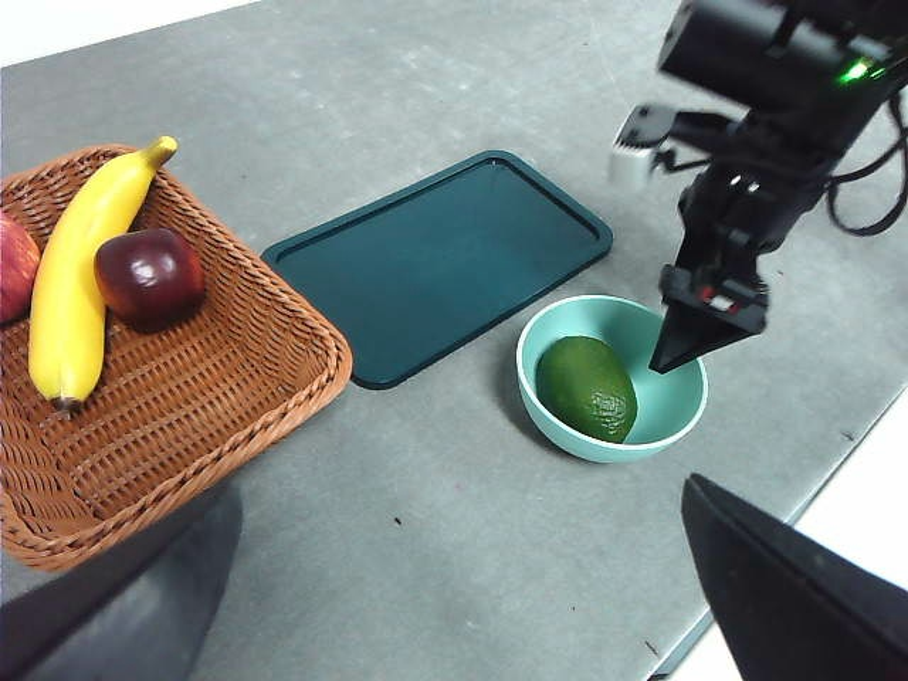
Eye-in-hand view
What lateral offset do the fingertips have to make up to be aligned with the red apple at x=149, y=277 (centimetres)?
left by 20.0
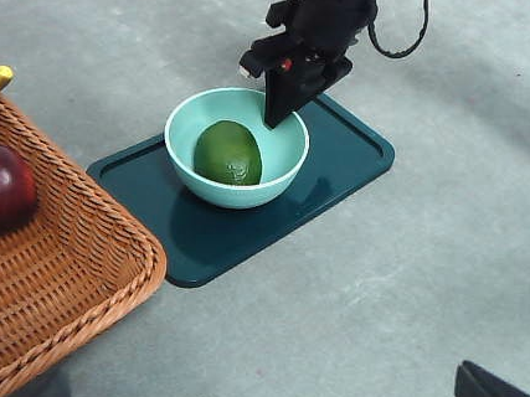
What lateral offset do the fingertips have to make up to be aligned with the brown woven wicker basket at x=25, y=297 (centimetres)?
left by 17.8
